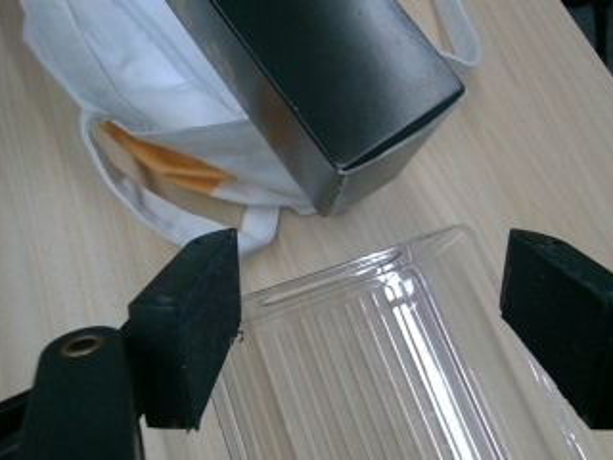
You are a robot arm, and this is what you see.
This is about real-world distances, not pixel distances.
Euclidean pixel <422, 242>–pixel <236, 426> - 6 inches
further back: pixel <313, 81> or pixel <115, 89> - pixel <115, 89>
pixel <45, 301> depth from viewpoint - 10 inches
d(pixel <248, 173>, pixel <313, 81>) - 5 inches
